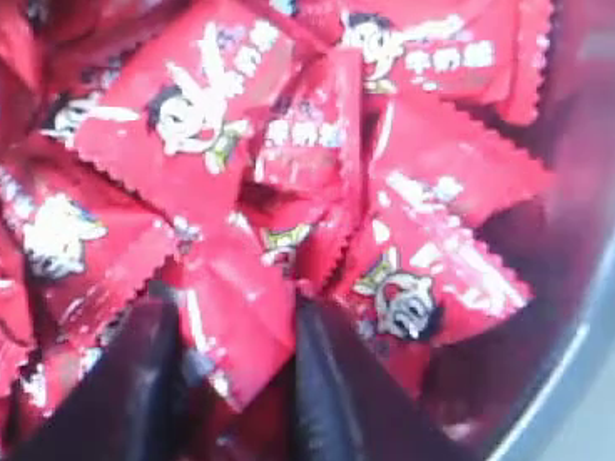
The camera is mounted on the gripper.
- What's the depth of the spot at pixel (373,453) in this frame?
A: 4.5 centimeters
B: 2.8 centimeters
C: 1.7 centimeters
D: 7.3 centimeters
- D: 7.3 centimeters
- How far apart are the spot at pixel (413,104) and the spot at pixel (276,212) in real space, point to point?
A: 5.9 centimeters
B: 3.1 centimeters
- B: 3.1 centimeters
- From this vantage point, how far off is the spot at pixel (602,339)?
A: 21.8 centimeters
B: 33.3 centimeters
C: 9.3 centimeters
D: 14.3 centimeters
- D: 14.3 centimeters
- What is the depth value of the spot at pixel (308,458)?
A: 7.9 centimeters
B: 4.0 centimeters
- A: 7.9 centimeters
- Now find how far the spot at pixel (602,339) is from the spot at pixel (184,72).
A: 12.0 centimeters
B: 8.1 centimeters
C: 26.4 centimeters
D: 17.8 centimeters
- B: 8.1 centimeters
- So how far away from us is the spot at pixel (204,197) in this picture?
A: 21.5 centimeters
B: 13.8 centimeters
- B: 13.8 centimeters
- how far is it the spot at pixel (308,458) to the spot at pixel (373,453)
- 0.9 centimeters.
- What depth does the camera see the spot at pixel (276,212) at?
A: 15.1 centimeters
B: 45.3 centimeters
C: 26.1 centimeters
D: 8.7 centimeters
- A: 15.1 centimeters
